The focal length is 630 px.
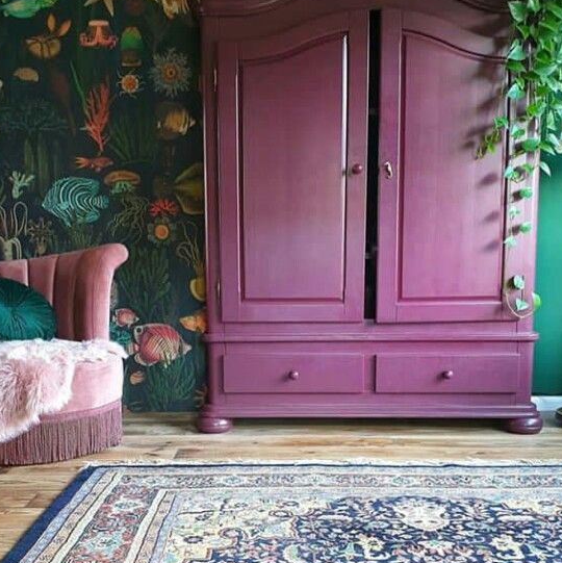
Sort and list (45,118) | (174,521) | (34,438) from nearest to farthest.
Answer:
1. (174,521)
2. (34,438)
3. (45,118)

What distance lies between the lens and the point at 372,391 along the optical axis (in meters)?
2.70

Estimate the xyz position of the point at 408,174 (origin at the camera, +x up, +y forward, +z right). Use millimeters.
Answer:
(440, 2618, 523)

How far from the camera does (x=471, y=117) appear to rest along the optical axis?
2595 mm

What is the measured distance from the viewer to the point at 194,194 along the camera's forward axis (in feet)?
9.90

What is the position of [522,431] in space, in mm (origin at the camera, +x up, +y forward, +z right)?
(-628, 2679, 1013)

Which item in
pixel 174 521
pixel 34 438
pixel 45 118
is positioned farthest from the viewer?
pixel 45 118

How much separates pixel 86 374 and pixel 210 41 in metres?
1.41

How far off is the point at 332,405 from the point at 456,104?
1.34 meters

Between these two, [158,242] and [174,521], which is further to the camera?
[158,242]

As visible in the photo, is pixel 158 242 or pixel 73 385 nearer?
pixel 73 385

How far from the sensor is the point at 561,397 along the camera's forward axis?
3083 millimetres

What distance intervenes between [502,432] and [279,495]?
1.17 meters

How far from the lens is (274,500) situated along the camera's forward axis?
199cm

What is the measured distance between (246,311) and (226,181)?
55cm

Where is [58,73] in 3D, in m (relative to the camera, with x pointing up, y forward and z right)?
(0.98, 2.96, -1.04)

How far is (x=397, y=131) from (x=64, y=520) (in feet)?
6.15

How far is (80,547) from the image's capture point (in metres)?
1.70

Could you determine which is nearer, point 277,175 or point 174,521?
point 174,521

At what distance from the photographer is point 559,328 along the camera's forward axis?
3079mm

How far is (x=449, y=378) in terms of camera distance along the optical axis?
106 inches

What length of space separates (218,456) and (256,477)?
0.29 metres

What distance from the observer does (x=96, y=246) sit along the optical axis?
3.04 m
